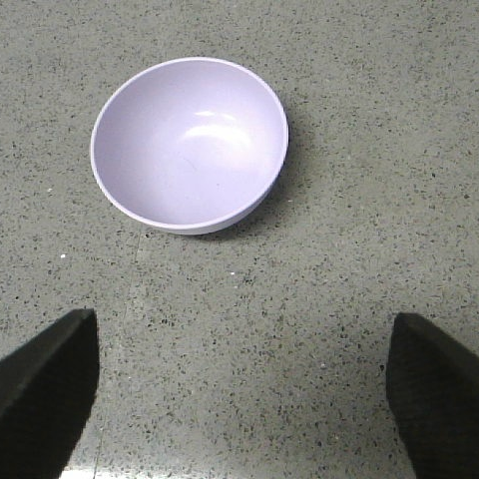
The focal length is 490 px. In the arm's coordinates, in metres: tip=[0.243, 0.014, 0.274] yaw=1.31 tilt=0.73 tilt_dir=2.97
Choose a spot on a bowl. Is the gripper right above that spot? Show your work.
Bowl: pixel (190, 139)
Spot straight below the gripper: (265, 384)
Gap right in the picture ≈ -0.056 m
Gap up in the picture ≈ 0.178 m
Picture right, in the arm's axes = (cos(yaw), sin(yaw)) = (cos(1.31), sin(1.31)) = (0.258, 0.966)
Picture up, in the arm's axes = (-sin(yaw), cos(yaw)) = (-0.966, 0.258)
Move = gap right × picture right + gap up × picture up = -0.056 × (0.258, 0.966) + 0.178 × (-0.966, 0.258) = (-0.186, -0.008) m
New position = tip + move = (0.243, 0.014) + (-0.186, -0.008) = (0.057, 0.006) m
Length of the move = √((-0.186)² + (-0.008)²) = 0.186 m
Lined up (within 0.02 m)? 0.186 ≥ 0.02, so no
